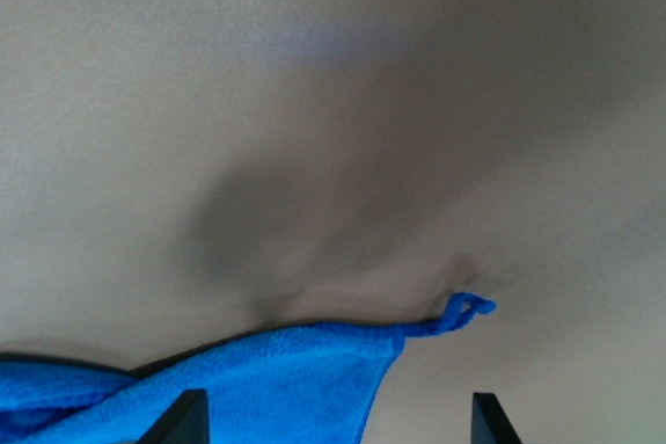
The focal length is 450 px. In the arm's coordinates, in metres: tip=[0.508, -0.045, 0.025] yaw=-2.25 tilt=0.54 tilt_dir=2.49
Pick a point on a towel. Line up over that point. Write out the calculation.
Towel: at (292, 390)
Going straight down, the gripper lands at: (345, 351)
Offset right in the image: about -0.024 m
Offset up in the image: about -0.029 m
Image right, in the arm's axes = (cos(yaw), sin(yaw)) = (cos(-2.25), sin(-2.25)) = (-0.628, -0.778)
Image up, in the arm's axes = (-sin(yaw), cos(yaw)) = (0.778, -0.628)
Move = offset right * image right + offset up * image up = -0.024 * (-0.628, -0.778) + (-0.029) * (0.778, -0.628) = (-0.007, 0.037) m
Goal = tip + move = (0.508, -0.045) + (-0.007, 0.037) = (0.501, -0.008) m
Length of the move = sqrt((-0.007)^2 + 0.037^2) = 0.038 m
Lined up before moving (within 0.02 m)? 0.038 >= 0.02, so no
